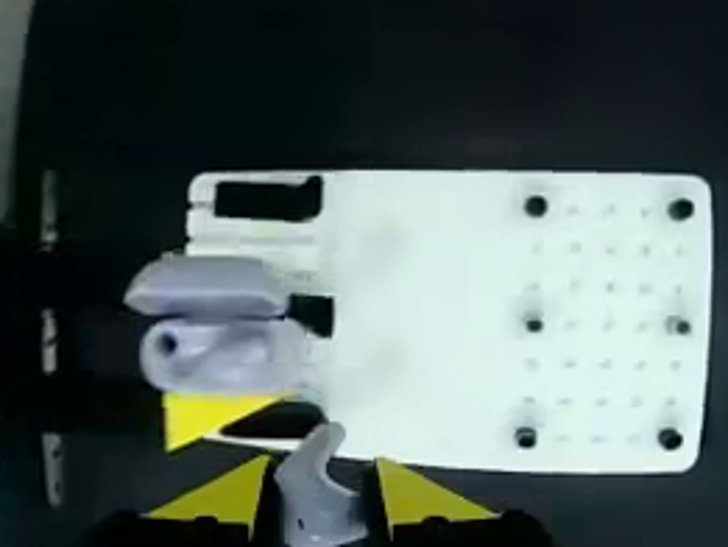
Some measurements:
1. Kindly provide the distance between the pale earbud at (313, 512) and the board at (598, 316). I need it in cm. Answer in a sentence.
The distance separating the pale earbud at (313, 512) and the board at (598, 316) is roughly 23.3 centimetres.
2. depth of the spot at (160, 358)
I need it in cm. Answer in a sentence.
From where the picture was taken, the spot at (160, 358) is about 17.5 centimetres away.
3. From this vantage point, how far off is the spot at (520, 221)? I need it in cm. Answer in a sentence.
The estimated depth of the spot at (520, 221) from the camera is 30.2 centimetres.
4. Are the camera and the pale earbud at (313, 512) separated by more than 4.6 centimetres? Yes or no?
Yes.
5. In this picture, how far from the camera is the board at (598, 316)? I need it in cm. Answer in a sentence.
The distance between the camera and the board at (598, 316) comes out to 29.1 centimetres.
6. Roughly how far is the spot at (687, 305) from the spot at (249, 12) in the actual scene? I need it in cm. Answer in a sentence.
The distance separating the spot at (687, 305) and the spot at (249, 12) is roughly 31.4 centimetres.
